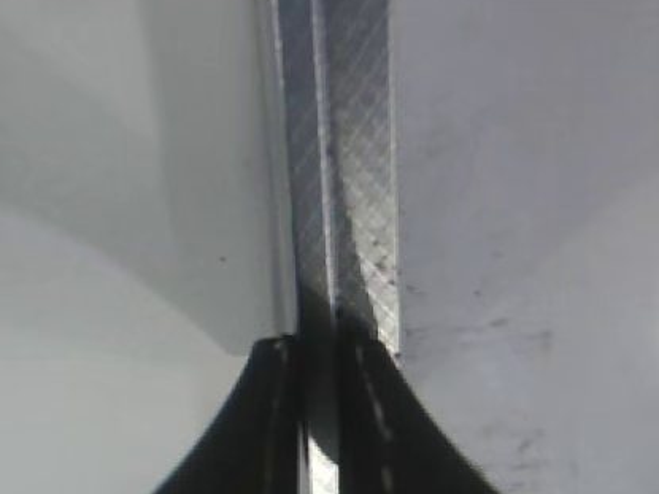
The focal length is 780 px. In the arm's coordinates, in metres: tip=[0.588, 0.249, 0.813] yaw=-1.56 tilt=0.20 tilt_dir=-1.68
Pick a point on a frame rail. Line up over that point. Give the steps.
Frame rail: at (335, 154)
Spot straight below the gripper: (312, 391)
Error right in the image ≈ 0.002 m
Error up in the image ≈ 0.041 m
Image right, in the arm's axes = (cos(yaw), sin(yaw)) = (cos(-1.56), sin(-1.56)) = (0.011, -1.000)
Image up, in the arm's axes = (-sin(yaw), cos(yaw)) = (1.000, 0.011)
Move = error right * image right + error up * image up = 0.002 * (0.011, -1.000) + 0.041 * (1.000, 0.011) = (0.041, -0.002) m
New position = tip + move = (0.588, 0.249) + (0.041, -0.002) = (0.629, 0.247) m
Length of the move = sqrt(0.041^2 + (-0.002)^2) = 0.041 m
Lined up before moving (within 0.02 m)? 0.041 >= 0.02, so no
